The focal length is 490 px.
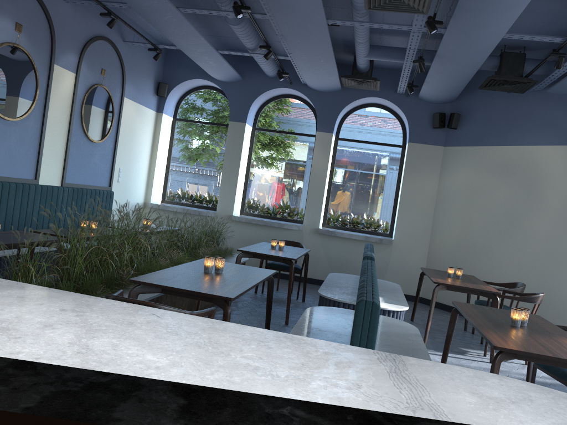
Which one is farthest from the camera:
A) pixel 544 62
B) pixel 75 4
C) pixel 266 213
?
pixel 266 213

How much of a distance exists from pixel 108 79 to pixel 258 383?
749 centimetres

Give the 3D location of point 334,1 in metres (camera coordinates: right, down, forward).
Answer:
(0.62, -2.59, 6.04)

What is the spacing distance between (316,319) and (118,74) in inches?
217

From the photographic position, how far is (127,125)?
26.8 ft

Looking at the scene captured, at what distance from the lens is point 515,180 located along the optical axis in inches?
284

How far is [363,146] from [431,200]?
1.60 m

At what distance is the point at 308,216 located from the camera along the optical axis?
8.69 m

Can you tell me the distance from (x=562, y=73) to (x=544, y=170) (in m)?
1.36

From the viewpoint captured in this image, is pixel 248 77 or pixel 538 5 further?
pixel 248 77

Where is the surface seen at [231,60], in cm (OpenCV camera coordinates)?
(-94, -278, 894)

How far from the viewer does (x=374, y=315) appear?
2498 millimetres

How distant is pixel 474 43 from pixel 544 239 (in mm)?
3045

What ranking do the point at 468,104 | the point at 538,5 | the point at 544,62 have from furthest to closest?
1. the point at 468,104
2. the point at 544,62
3. the point at 538,5

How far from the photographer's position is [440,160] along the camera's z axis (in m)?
8.31

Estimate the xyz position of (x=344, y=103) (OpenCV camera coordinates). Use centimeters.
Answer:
(106, -190, 859)

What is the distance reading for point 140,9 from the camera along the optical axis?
5.79 m

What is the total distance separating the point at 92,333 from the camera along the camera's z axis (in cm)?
91

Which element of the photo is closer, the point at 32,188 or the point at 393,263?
the point at 32,188

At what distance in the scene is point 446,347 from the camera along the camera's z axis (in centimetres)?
416

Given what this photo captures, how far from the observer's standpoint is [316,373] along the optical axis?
0.87 m

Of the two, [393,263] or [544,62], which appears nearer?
[544,62]

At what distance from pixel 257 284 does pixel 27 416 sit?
2.54 meters
